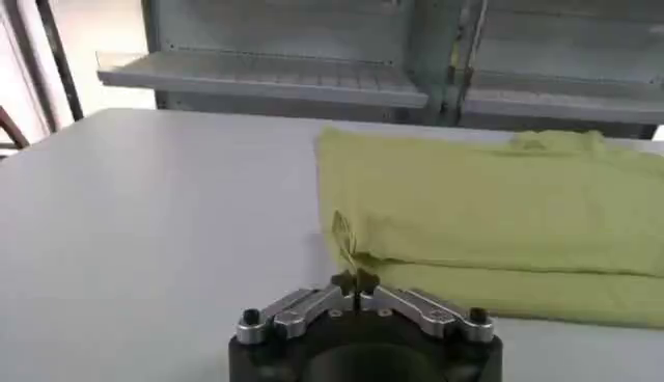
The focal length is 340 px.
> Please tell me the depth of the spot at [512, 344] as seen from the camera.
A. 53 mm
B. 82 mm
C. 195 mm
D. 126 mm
C
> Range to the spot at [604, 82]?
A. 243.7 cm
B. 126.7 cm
B
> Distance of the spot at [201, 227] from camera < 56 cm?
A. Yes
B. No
A
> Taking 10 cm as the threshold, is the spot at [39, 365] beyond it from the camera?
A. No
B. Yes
B
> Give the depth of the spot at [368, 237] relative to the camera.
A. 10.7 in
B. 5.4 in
A
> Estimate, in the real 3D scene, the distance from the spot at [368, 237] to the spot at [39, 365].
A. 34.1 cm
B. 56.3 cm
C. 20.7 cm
C
